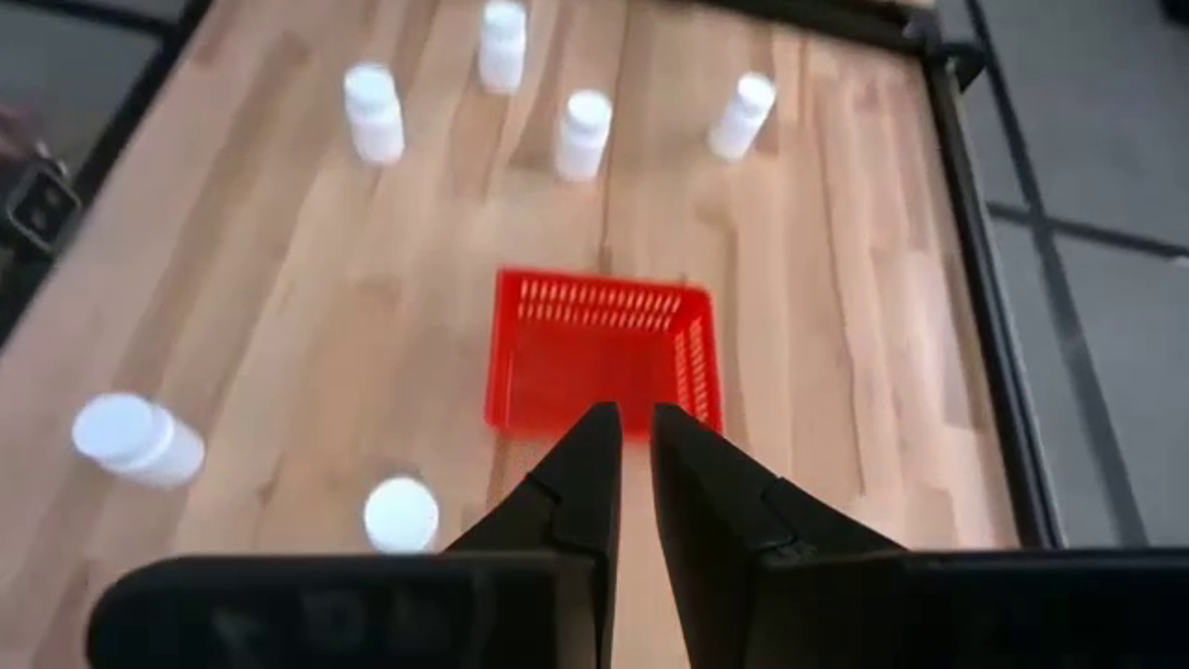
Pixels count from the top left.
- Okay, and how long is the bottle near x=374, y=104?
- 7.5 centimetres
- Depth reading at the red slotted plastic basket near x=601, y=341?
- 46.2 centimetres
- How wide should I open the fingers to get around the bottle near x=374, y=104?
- 3.8 centimetres
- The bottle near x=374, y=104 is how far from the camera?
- 44.5 centimetres
